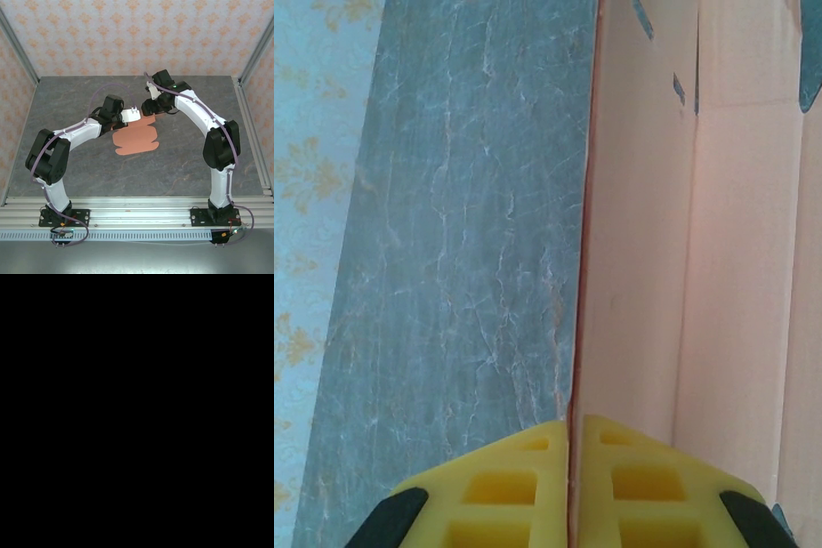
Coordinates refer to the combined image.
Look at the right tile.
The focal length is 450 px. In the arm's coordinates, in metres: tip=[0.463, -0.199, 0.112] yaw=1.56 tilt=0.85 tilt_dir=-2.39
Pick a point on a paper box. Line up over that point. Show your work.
Paper box: at (743, 287)
Where the gripper would land: (743, 386)
Error right in the picture ≈ 0.003 m
Error up in the picture ≈ 0.039 m
Picture right, in the arm's axes = (cos(yaw), sin(yaw)) = (cos(1.56), sin(1.56)) = (0.011, 1.000)
Picture up, in the arm's axes = (-sin(yaw), cos(yaw)) = (-1.000, 0.011)
Move = error right * picture right + error up * picture up = 0.003 * (0.011, 1.000) + 0.039 * (-1.000, 0.011) = (-0.039, 0.003) m
Target = tip + move = (0.463, -0.199) + (-0.039, 0.003) = (0.424, -0.196) m
Length of the move = sqrt((-0.039)^2 + 0.003^2) = 0.039 m
Lined up to begin with (within 0.02 m)? 0.039 >= 0.02, so no
